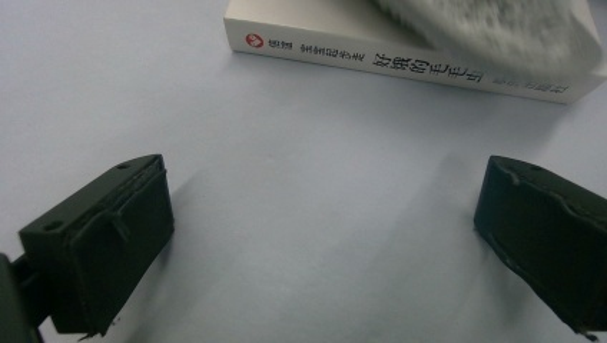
Between the spot at [521, 55] and the spot at [557, 189], which is at greater depth? Use a full sentence.
Ranking the spot at [521, 55] and the spot at [557, 189] by depth, the farther comes out as the spot at [521, 55].
Work out how far the spot at [443, 63] is from the camera's viewpoint. Use a full sentence.
In this image, the depth of the spot at [443, 63] is roughly 12.1 cm.
how about the spot at [173, 57], is it farther than 10 cm from the camera
Answer yes or no.
Yes
Give me the range from the camera to the spot at [407, 182]. Use a full sentence.
Along the camera's viewing axis, the spot at [407, 182] is 11.2 cm out.
The spot at [278, 310] — depth? Use a full sentence.
The distance between the lens and the spot at [278, 310] is 9.2 cm.
Q: distance between the spot at [331, 150] and the spot at [557, 189]? Use a full sentence.
The distance separating the spot at [331, 150] and the spot at [557, 189] is roughly 6.8 cm.
is the spot at [331, 150] further away than 5 cm from cam
Answer yes or no.
Yes
